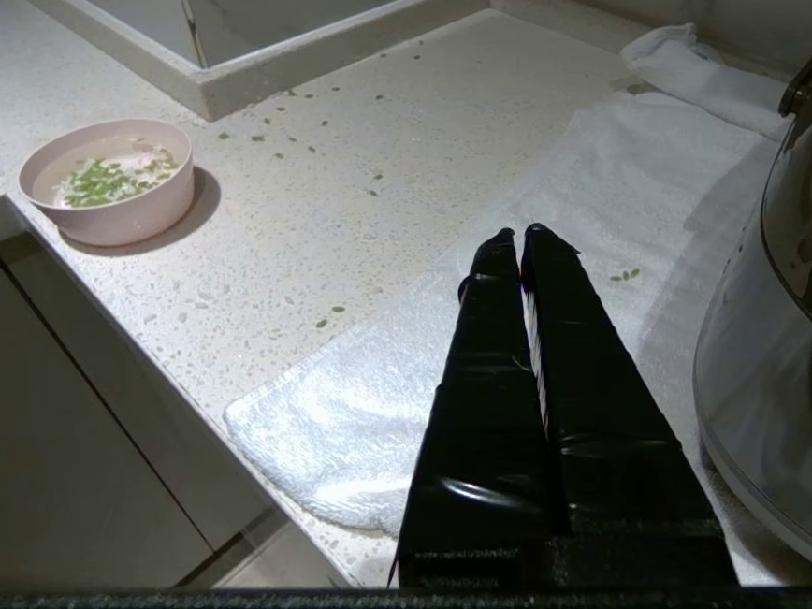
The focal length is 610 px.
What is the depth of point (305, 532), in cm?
30.8
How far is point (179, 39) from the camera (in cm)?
56.7
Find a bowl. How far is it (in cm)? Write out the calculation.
Location: (124, 222)
Endpoints: (22, 193), (191, 174)
Apparent size = sqrt((191 - 22)^2 + (193 - 174)^2) = 170 px
Actual size: about 12.0 cm
Distance = focal length * actual size / apparent size = 610 * 12.0 / 170 = 43.1 cm
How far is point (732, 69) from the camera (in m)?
0.581
